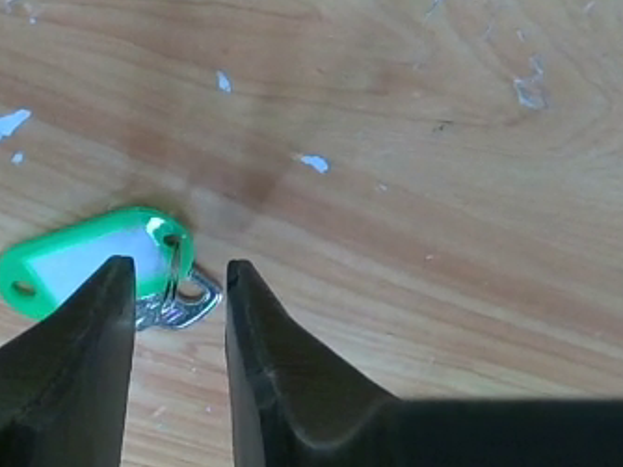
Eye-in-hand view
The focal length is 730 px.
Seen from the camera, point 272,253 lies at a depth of 16.5 centimetres.
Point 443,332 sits 18.7 centimetres from the camera.
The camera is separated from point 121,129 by 14.0 centimetres.
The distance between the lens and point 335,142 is 14.7 centimetres.
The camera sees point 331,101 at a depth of 14.1 centimetres.
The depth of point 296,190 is 15.4 centimetres.
